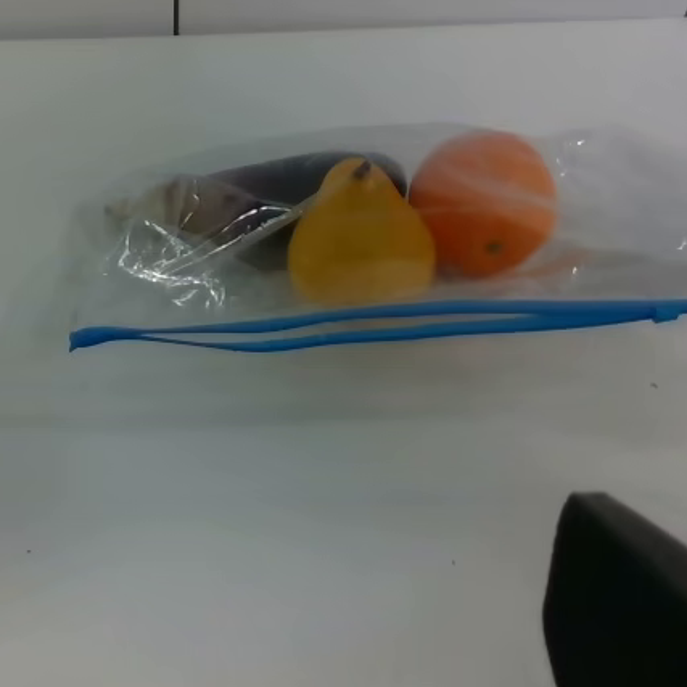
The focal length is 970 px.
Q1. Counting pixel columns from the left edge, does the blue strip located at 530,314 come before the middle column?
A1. no

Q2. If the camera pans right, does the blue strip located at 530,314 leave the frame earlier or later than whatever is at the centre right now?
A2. later

